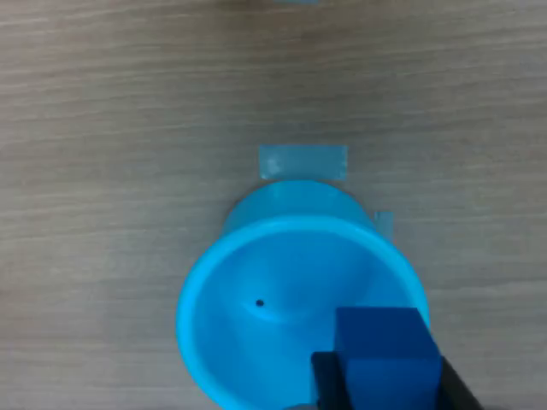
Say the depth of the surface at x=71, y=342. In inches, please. 11.8 in
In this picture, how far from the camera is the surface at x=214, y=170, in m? 0.262 m
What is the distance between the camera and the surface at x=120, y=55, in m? 0.245 m
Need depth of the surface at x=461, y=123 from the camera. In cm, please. 25.2 cm
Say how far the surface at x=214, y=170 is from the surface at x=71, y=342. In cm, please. 13.3 cm
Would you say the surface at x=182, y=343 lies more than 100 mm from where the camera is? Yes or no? yes
